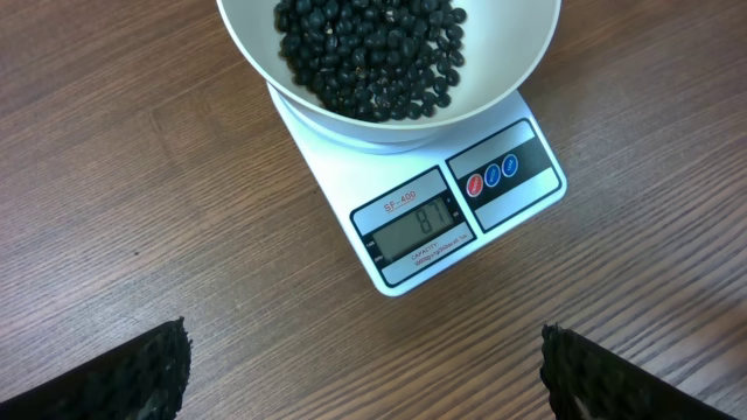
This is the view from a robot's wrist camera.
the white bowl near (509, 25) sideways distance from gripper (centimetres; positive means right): +8
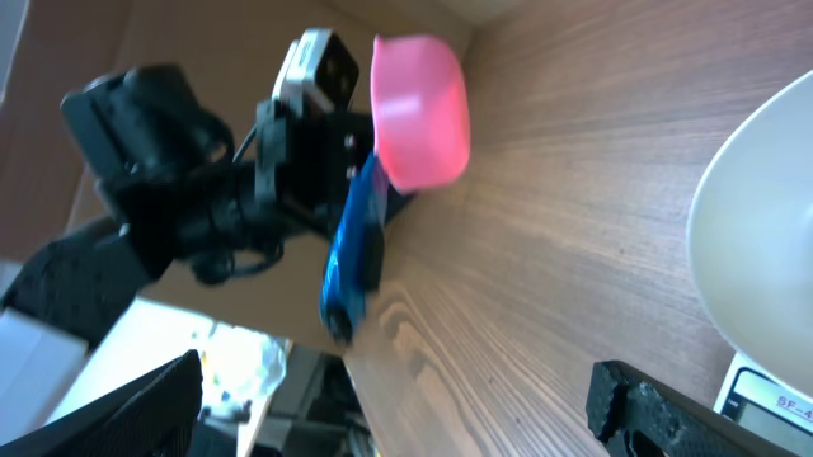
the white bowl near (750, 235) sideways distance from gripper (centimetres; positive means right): +19
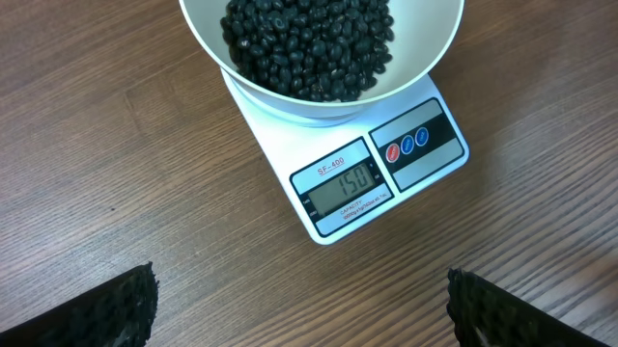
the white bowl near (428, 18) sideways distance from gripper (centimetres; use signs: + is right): +8
